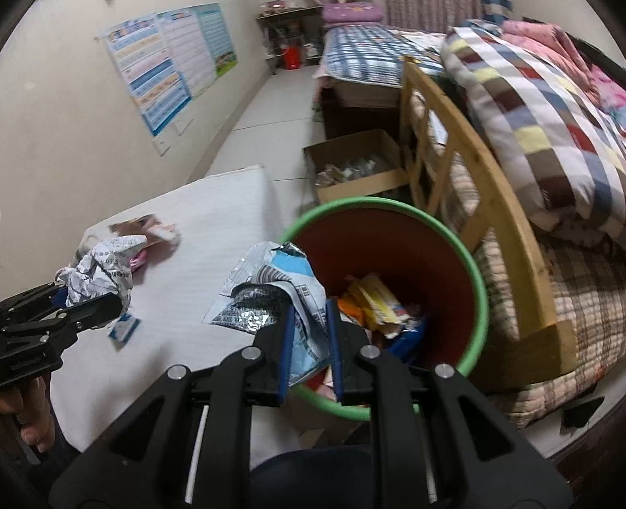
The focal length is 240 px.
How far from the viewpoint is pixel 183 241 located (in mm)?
344

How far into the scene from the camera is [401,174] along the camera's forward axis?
695 millimetres

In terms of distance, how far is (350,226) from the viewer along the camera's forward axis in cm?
30.7

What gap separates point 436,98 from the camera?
0.345m

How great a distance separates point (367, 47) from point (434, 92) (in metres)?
0.649

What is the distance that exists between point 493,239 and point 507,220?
0.092 metres

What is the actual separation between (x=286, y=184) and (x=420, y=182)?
612mm

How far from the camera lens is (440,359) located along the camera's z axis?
0.791ft

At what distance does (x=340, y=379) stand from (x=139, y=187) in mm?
1033

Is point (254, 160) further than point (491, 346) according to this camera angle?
Yes

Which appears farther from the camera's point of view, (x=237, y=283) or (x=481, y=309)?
(x=481, y=309)

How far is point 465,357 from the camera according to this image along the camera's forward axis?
0.171 m

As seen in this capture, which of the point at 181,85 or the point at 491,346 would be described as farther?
the point at 181,85

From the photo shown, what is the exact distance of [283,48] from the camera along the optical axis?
1878mm

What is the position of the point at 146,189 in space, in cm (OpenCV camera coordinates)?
(-68.2, -25.7, 80.8)

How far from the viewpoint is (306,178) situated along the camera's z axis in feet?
3.402

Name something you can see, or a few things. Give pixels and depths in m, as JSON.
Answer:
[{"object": "cardboard box", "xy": [360, 166], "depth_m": 0.805}, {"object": "green bin", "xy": [477, 273], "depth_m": 0.214}]

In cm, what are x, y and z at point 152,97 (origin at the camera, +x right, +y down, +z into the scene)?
(-70.2, -67.5, 72.5)
